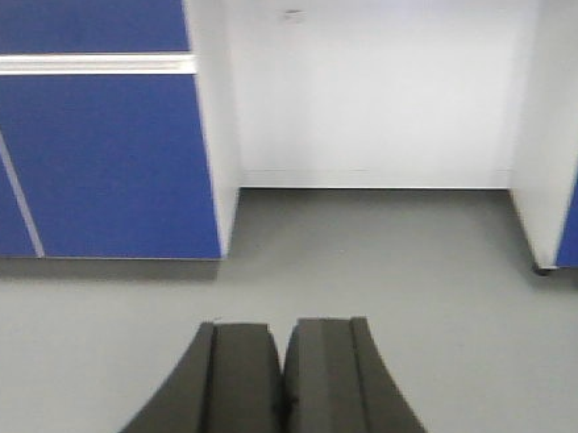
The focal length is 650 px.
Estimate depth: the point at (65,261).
149.6 centimetres.

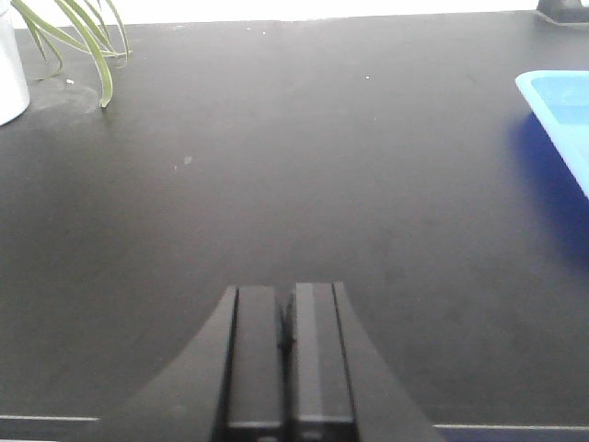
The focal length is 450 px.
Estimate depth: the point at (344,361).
8.5 centimetres.

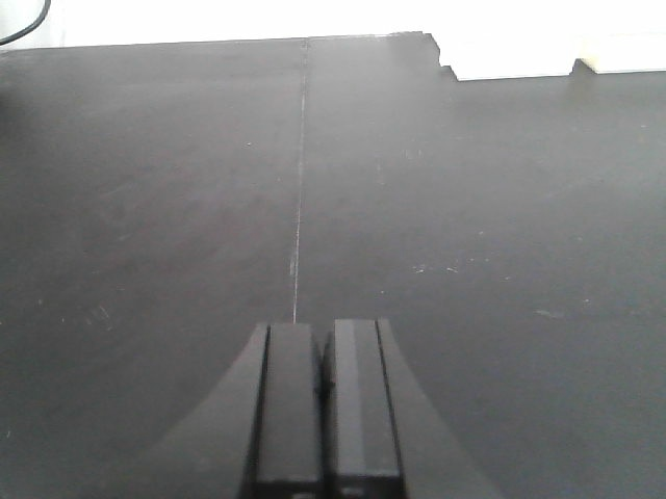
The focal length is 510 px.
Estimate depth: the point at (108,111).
58.0 centimetres.

